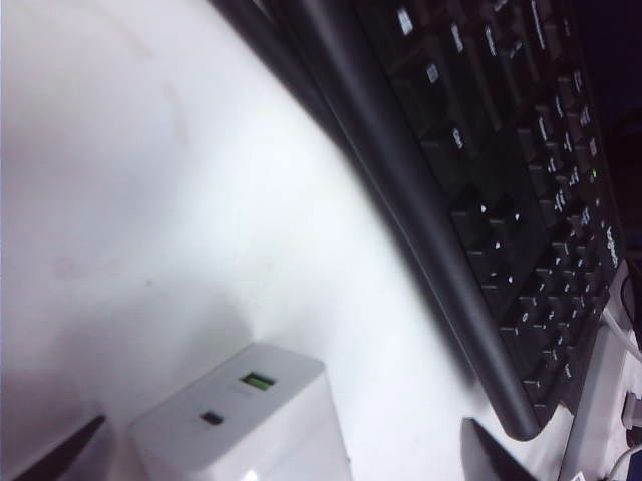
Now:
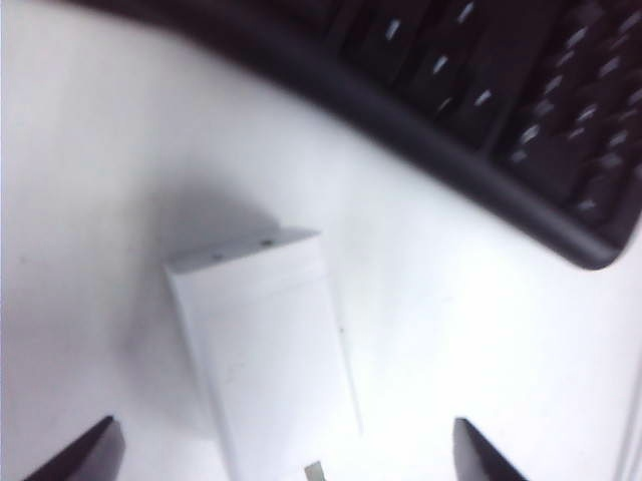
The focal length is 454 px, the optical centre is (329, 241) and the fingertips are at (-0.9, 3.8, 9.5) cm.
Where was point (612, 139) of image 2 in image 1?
[559, 339]
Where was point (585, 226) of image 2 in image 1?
[527, 401]
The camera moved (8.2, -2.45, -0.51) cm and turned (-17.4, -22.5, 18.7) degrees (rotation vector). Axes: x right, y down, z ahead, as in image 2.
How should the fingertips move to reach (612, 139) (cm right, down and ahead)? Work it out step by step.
Same point in image 1: (559, 339)
Lens distortion: small
Corrected for the turn = (559, 339) rotated by (17.4, 22.5, -18.7) degrees = (863, 64)
Shift in x = 863 - 612 = 251 px
Pixels from centre = 863 - 329 = 534 px
Depth = (focal length * move right - pixels from centre * move ahead) / shift = (454 * 8.2 - 534 * (-0.51)) / 251 = (3722.8 - (-272.34)) / 251 = 3995.14 / 251 = 15.9 cm
Right of the camera = (x - centre x) * depth / focal length = (612 - 329) * 15.9 / 454 = 9.9 cm
Down from the camera = (y - centre y) * depth / focal length = (139 - 241) * 15.9 / 454 = -3.6 cm
From the fingertips = (right, down, depth) - fingertips = (9.9, -3.6, 15.9) - (-0.9, 3.8, 9.5) = (10.8, -7.4, 6.4) cm
Between the fingers? no
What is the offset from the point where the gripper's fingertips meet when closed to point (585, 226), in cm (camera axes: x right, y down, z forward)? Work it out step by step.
Same point in image 1: (527, 401)
Lens distortion: small
Corrected for the turn = (527, 401) rotated by (17.4, 22.5, -18.7) degrees = (815, 160)
Shift in x = 815 - 585 = 230 px
Pixels from centre = 815 - 329 = 486 px
Depth = (focal length * move right - pixels from centre * move ahead) / shift = (454 * 8.2 - 486 * (-0.51)) / 230 = (3722.8 - (-247.86)) / 230 = 3970.66 / 230 = 17.3 cm
Right of the camera = (x - centre x) * depth / focal length = (585 - 329) * 17.3 / 454 = 9.8 cm
Down from the camera = (y - centre y) * depth / focal length = (226 - 241) * 17.3 / 454 = -0.6 cm
From the fingertips = (right, down, depth) - fingertips = (9.8, -0.6, 17.3) - (-0.9, 3.8, 9.5) = (10.7, -4.4, 7.8) cm
Between the fingers? no
